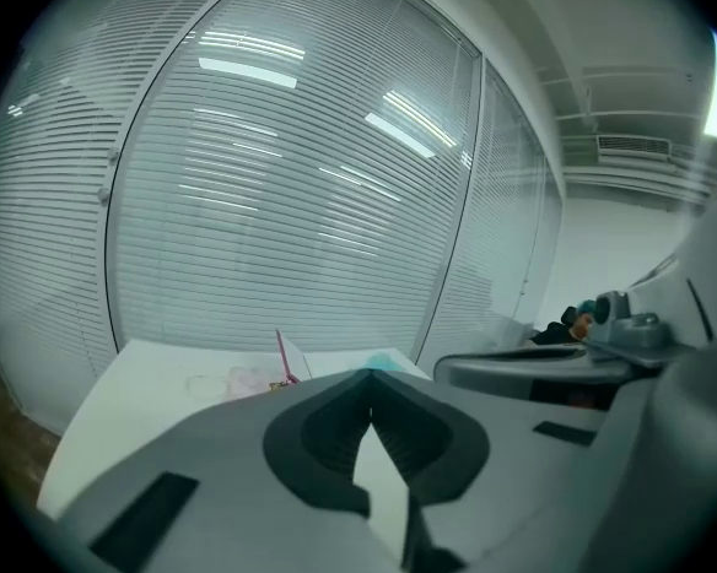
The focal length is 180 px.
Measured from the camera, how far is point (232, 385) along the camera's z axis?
306 mm

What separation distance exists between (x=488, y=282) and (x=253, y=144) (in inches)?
45.85

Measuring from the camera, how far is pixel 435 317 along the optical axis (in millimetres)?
729

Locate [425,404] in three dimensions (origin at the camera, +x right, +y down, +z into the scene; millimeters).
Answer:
(26, 47, 64)

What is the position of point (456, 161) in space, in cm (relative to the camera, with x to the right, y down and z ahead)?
(37.6, -49.2, 57.9)

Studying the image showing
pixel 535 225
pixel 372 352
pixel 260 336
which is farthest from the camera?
pixel 535 225

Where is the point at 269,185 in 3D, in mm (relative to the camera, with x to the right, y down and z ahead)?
(-215, -238, 387)

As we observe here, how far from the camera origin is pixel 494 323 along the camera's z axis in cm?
107.8

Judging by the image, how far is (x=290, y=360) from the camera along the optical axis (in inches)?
12.04

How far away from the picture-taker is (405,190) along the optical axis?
0.537 metres

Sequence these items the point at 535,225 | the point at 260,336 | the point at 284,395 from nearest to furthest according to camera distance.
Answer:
the point at 284,395, the point at 260,336, the point at 535,225

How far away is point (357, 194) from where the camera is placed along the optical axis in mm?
481

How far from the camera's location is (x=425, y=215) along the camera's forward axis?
0.600 meters

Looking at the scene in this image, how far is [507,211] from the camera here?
0.822 metres

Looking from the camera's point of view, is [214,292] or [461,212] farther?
[461,212]

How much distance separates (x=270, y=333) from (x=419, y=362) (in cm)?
63.4

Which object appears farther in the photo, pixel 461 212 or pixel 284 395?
pixel 461 212

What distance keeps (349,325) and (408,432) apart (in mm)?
534

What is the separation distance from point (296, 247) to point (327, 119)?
1.153ft

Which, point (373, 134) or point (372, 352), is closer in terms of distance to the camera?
point (373, 134)

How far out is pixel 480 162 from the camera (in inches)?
25.10

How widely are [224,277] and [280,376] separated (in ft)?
0.887
